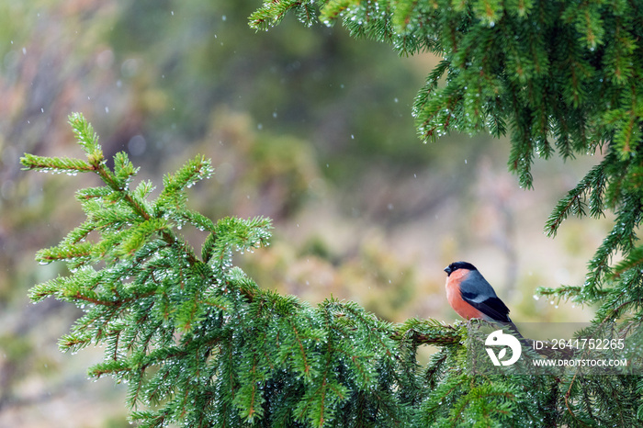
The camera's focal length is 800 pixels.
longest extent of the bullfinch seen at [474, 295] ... 145 millimeters
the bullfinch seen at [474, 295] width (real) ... 61 millimeters
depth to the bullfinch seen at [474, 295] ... 1128 millimeters
